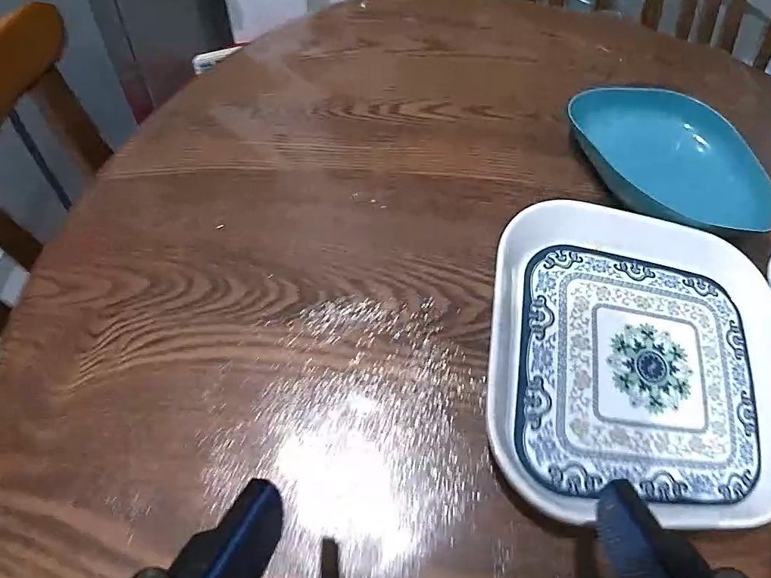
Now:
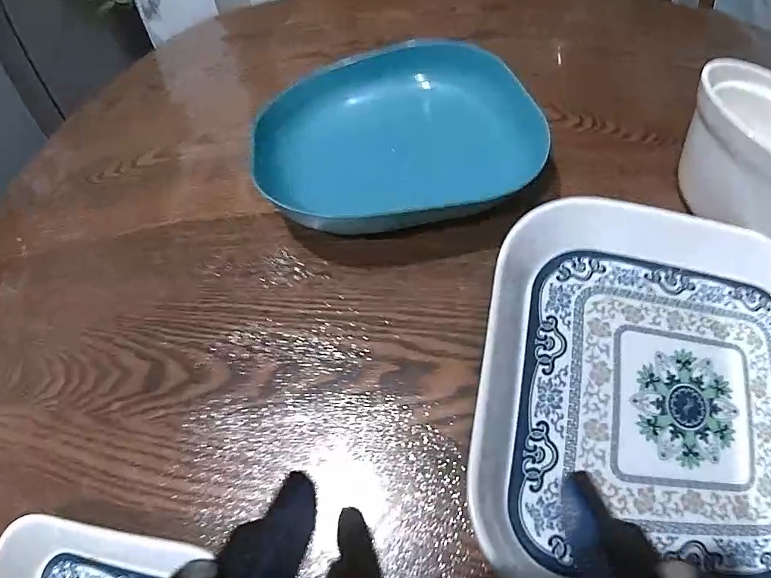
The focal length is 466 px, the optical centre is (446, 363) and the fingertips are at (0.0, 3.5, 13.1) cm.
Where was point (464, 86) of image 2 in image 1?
[702, 136]
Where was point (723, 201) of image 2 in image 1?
out of view
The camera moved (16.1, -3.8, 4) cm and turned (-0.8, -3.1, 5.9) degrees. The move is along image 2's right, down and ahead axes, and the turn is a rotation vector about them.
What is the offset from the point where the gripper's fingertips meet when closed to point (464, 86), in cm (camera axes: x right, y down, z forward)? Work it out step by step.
Match in image 1: (702, 136)
Lens distortion: too large to triangulate
Estimated depth ≈ 20.2 cm
Right of the camera ≈ 0.9 cm
Down from the camera ≈ -13.7 cm
From the fingertips = (right, down, depth) - fingertips = (0.9, -13.7, 20.2) - (0.0, 3.5, 13.1) = (0.9, -17.2, 7.1) cm
Between the fingers? no
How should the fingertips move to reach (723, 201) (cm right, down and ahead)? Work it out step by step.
Match in image 1: out of view, so can't triangulate
Estimated depth ≈ 15.5 cm
Right of the camera ≈ 11.1 cm
Down from the camera ≈ -6.5 cm
From the fingertips = (right, down, depth) - fingertips = (11.1, -6.5, 15.5) - (0.0, 3.5, 13.1) = (11.1, -10.0, 2.4) cm
Between the fingers? no
